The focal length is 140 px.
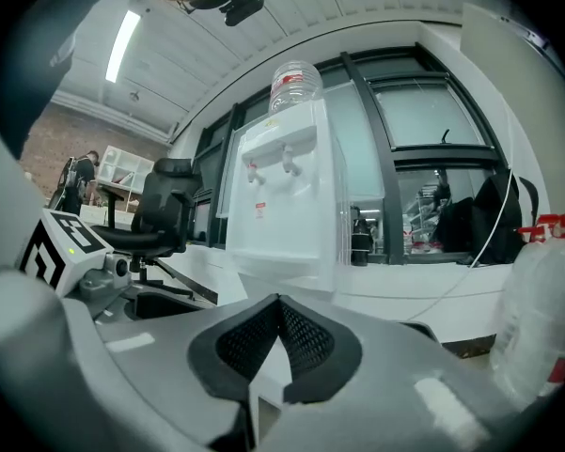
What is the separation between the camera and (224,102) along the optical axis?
1.702m

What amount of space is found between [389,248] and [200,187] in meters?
1.425

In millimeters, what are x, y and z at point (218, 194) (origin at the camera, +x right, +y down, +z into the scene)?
(-753, -379, 1572)

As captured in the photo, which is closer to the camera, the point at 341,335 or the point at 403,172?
the point at 341,335

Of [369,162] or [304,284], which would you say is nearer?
[304,284]

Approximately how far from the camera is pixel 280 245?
315 mm

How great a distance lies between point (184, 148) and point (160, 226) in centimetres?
188.6

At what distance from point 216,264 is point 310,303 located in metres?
0.993

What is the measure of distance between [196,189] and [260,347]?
4.043 feet

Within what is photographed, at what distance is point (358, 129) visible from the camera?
887mm

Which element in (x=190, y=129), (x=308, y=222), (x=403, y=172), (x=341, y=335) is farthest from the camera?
(x=190, y=129)

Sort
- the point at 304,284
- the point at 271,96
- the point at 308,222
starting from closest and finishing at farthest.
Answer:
the point at 304,284 → the point at 308,222 → the point at 271,96

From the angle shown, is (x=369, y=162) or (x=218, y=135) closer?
(x=369, y=162)

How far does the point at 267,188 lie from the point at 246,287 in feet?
0.858

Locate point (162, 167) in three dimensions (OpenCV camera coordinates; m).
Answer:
(-1.016, -0.498, 0.938)

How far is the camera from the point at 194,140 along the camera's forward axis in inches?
82.36

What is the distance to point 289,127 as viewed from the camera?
31.3 centimetres

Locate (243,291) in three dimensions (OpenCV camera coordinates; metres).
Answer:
(-0.100, 0.172, 0.344)

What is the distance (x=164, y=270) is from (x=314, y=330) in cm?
109.3

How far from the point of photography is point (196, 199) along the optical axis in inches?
72.02

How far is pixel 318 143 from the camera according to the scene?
10.63 inches

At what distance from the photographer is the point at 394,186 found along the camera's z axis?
675 mm

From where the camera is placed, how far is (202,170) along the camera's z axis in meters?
2.017
